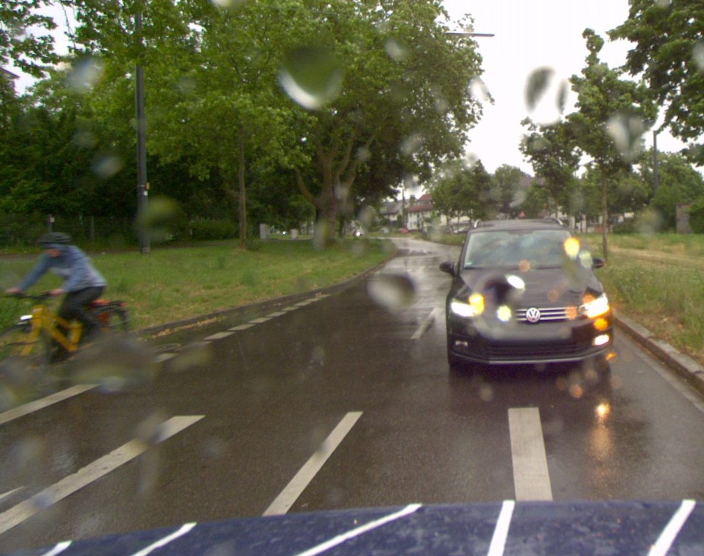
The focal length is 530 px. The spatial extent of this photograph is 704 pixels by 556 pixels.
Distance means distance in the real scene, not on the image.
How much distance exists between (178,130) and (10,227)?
7390mm

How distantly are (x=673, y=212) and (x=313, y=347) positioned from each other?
169 feet

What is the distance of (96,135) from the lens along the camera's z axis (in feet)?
90.1

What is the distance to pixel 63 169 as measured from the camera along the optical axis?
26.1 m

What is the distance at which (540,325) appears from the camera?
490cm

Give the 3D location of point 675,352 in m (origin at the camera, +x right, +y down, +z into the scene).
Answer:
(3.71, 0.90, 5.47)

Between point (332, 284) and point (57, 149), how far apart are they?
52.6 feet

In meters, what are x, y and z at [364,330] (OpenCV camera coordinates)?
(0.34, 0.88, 9.31)

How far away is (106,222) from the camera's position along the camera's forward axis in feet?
96.7

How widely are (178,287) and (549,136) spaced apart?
13.7 m

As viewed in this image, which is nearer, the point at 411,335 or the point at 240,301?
the point at 411,335

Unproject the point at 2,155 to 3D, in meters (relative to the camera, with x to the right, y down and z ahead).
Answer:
(-12.36, -4.77, 24.55)

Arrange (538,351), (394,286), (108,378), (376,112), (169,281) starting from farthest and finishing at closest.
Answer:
(376,112)
(394,286)
(169,281)
(108,378)
(538,351)

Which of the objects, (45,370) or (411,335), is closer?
(45,370)

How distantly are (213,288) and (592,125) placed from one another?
1020cm

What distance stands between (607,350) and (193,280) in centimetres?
1212

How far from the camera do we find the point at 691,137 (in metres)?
5.82

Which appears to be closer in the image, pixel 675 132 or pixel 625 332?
pixel 675 132

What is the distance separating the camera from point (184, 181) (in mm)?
33593

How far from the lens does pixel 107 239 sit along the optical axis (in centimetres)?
3021

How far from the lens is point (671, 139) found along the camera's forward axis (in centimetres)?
608

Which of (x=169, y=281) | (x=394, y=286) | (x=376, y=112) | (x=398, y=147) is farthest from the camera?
(x=398, y=147)

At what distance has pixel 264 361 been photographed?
7738 mm
